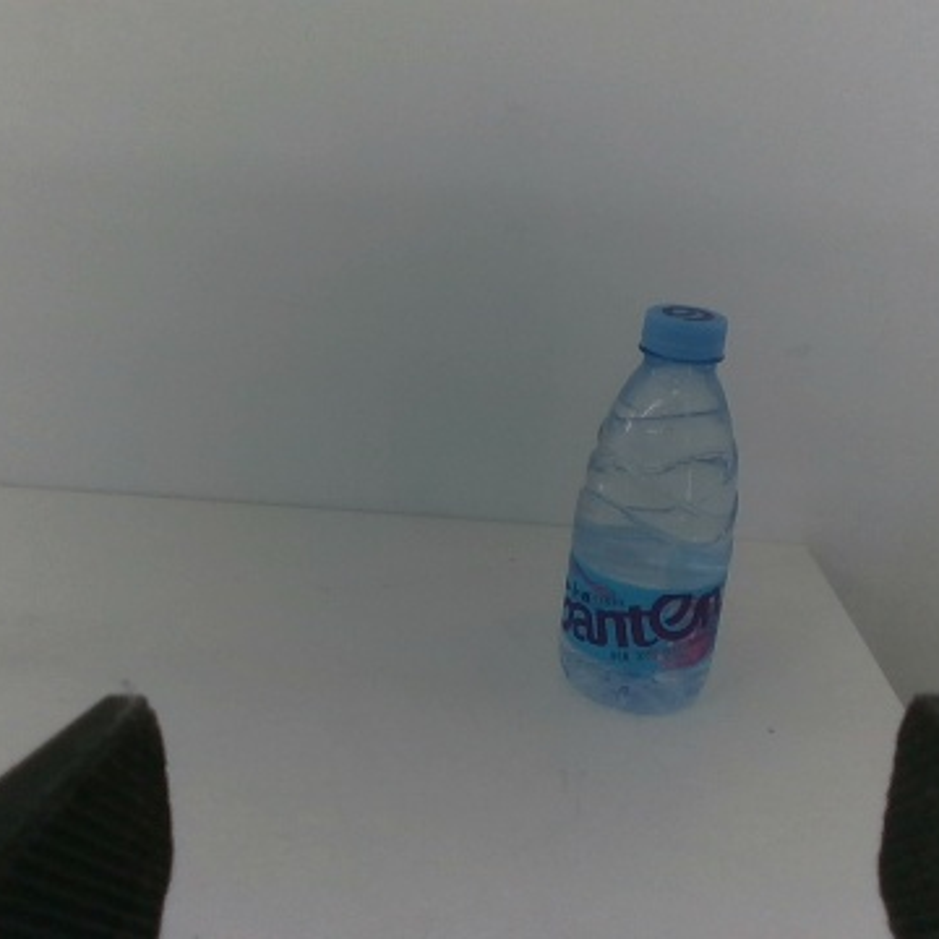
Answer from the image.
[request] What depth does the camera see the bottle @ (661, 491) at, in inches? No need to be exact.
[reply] 17
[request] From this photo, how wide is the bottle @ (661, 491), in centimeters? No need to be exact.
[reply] 6
